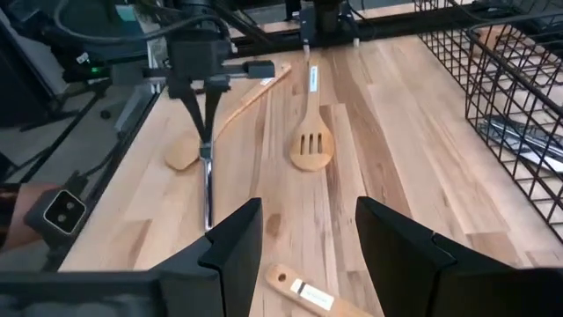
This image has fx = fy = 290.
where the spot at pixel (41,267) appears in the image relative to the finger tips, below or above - below
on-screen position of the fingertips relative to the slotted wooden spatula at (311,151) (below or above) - below
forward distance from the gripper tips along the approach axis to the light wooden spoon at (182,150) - 12.1 in
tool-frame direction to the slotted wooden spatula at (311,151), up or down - down
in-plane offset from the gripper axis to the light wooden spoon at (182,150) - 6.7 in left, 3.3 in down
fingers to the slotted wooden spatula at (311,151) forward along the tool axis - 10.8 in
